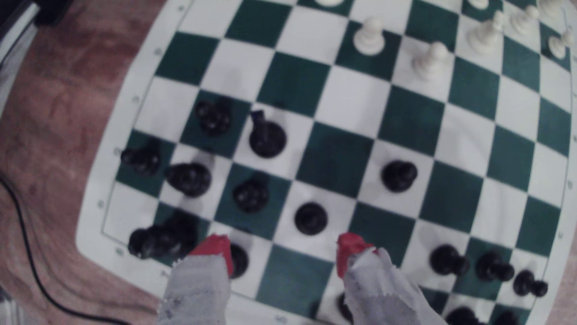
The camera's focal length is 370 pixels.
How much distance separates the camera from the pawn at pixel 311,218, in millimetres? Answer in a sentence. Measured from the camera, the pawn at pixel 311,218 is 180 millimetres away.
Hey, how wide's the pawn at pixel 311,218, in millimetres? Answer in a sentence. A gripper closing on the pawn at pixel 311,218 needs an opening of about 16 millimetres.
